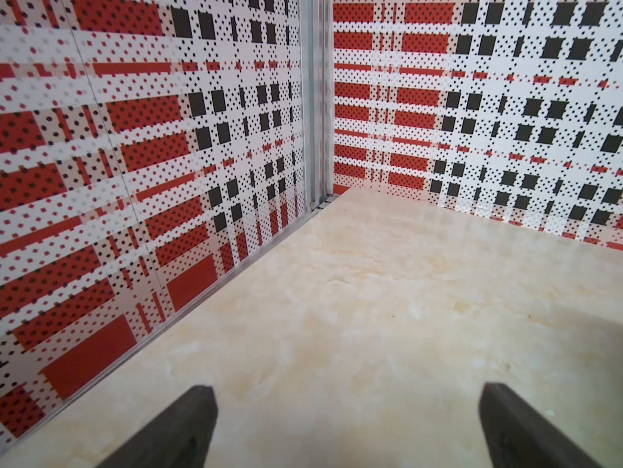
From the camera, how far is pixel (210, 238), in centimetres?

39.1

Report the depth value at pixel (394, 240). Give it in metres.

0.409

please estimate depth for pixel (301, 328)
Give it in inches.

11.0

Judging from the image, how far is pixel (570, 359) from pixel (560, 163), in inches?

11.5

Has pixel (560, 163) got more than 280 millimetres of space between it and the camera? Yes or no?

Yes.

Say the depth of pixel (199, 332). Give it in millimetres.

281

